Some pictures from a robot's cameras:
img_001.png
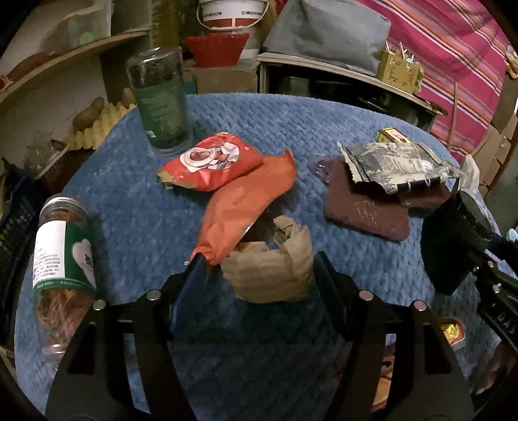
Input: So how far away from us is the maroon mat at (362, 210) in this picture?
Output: about 15.0 cm
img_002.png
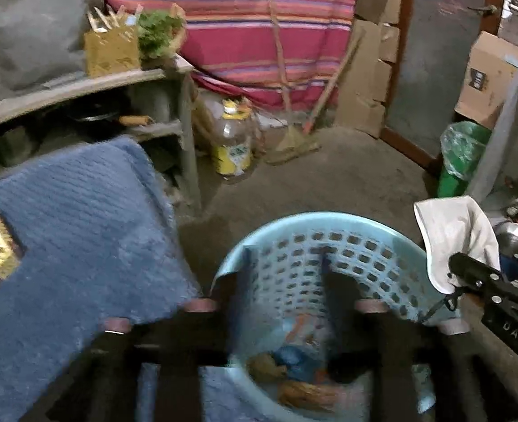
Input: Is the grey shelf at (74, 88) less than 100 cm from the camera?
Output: yep
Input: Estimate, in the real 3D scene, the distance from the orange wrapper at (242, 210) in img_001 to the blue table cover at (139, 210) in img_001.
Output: about 10.4 cm
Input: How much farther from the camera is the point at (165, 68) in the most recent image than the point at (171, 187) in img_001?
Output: 46.1 cm
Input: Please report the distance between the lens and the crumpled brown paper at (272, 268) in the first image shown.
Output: about 10.4 cm
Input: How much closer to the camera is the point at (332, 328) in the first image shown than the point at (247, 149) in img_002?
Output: 102.0 cm
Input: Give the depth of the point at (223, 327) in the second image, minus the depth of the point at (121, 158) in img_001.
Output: -13.7 cm
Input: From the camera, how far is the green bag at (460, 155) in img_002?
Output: about 76.2 cm
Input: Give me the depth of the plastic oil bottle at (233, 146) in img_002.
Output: about 108.7 cm
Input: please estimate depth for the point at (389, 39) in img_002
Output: about 119.8 cm
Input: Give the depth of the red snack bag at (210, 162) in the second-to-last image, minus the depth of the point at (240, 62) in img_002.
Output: -96.0 cm
